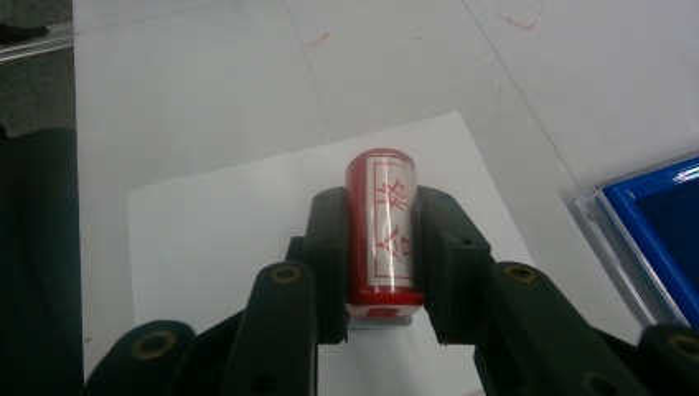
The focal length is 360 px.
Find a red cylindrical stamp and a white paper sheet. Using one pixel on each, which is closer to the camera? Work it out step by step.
Red cylindrical stamp: at (384, 296), depth ≈ 8.4 cm
White paper sheet: at (215, 221), depth ≈ 14.0 cm
Depths: 8.4 < 14.0
Closer to the camera: red cylindrical stamp
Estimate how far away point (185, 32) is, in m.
0.180
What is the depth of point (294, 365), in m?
0.050
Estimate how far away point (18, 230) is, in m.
0.217
